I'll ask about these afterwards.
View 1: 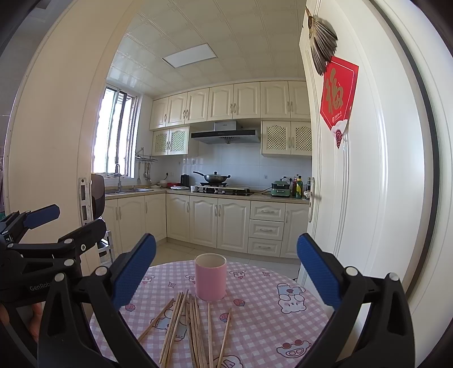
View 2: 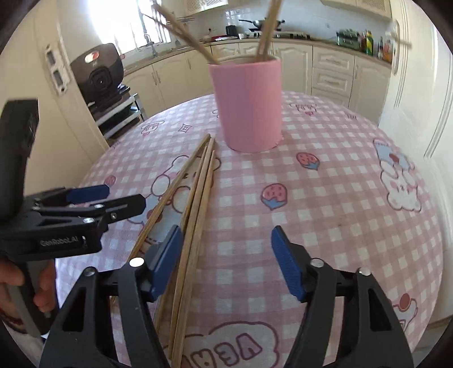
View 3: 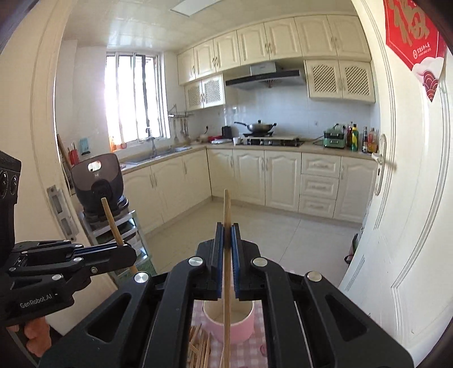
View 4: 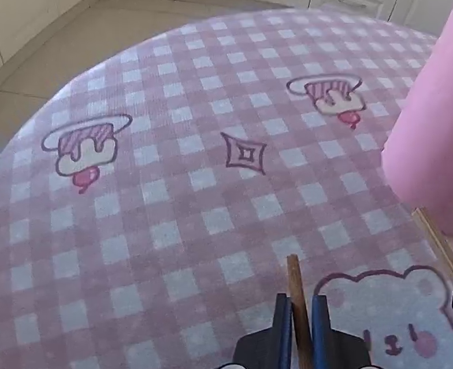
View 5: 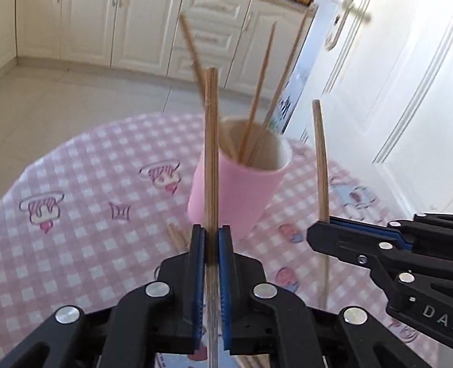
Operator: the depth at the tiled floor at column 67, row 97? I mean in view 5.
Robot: 1.52 m
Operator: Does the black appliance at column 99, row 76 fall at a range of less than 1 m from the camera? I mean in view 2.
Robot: Yep
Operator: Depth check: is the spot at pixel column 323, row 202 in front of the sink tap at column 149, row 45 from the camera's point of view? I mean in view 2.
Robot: Yep
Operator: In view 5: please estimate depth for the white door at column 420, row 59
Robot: 0.46 m
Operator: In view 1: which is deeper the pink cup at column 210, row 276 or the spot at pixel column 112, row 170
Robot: The spot at pixel column 112, row 170
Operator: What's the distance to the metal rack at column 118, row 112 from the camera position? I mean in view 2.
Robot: 0.74 m
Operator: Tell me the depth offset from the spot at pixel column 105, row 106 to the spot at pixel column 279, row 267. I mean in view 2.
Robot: -0.52 m
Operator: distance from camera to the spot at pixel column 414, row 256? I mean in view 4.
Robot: 0.15 m
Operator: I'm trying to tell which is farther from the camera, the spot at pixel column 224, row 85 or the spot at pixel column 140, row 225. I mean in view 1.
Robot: The spot at pixel column 224, row 85
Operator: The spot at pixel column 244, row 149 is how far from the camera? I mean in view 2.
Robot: 0.21 m
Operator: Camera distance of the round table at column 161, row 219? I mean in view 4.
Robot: 0.16 m
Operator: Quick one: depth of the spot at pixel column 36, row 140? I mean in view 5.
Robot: 1.23 m
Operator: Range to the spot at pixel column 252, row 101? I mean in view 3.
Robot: 2.19 m
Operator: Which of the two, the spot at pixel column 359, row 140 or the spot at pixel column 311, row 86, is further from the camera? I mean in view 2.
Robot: The spot at pixel column 311, row 86
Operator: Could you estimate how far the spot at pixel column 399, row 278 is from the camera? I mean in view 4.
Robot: 0.14 m
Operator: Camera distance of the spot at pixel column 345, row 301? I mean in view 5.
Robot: 0.29 m
